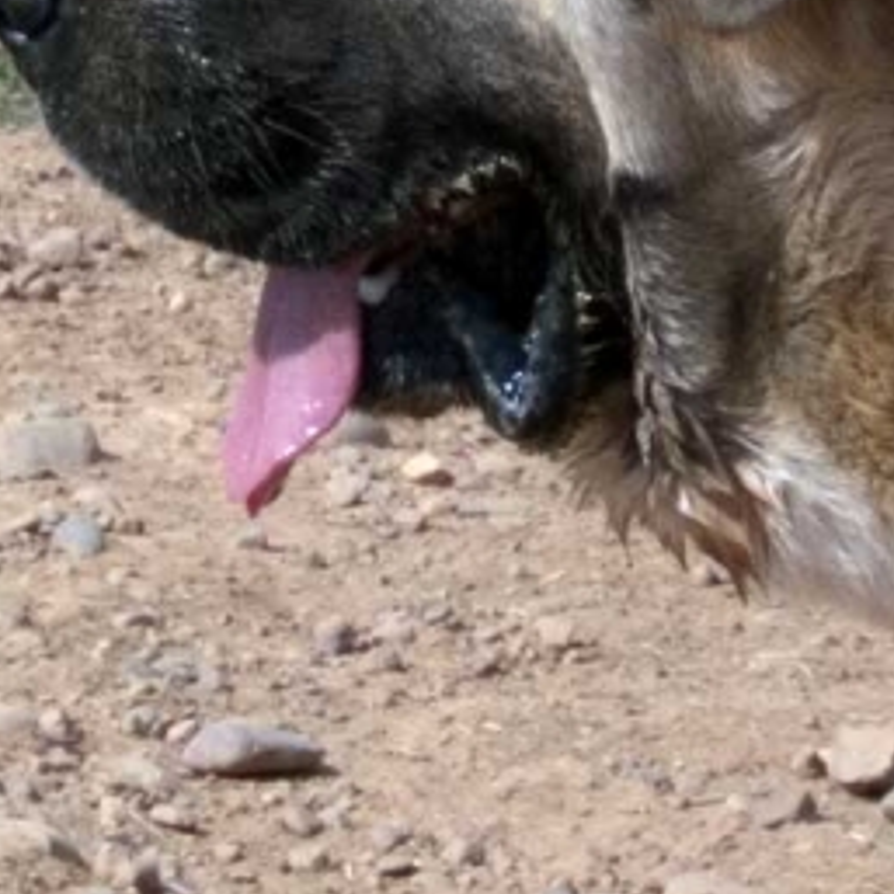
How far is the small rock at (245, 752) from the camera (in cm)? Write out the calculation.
Edge pixels: (179, 753), (325, 753)
Real span ≈ 17.5 cm
Apparent span = 325 − 179 = 146 px
Focal length ≈ 3790 px
Depth = focal length × real span / apparent span = 3790 × 17.5 / 146 = 454.3 cm
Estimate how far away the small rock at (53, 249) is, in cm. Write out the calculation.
Edge pixels: (27, 249), (86, 249)
Real span ≈ 9.5 cm
Apparent span = 86 − 27 = 59 px
Depth = focal length × real span / apparent span = 3790 × 9.5 / 59 = 610.3 cm
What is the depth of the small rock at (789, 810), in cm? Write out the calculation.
Edge pixels: (751, 814), (817, 800)
Real span ≈ 8.1 cm
Apparent span = √((817 − 751)² + (814 − 800)²) = 67 px
Depth = focal length × real span / apparent span = 3790 × 8.1 / 67 = 458.2 cm
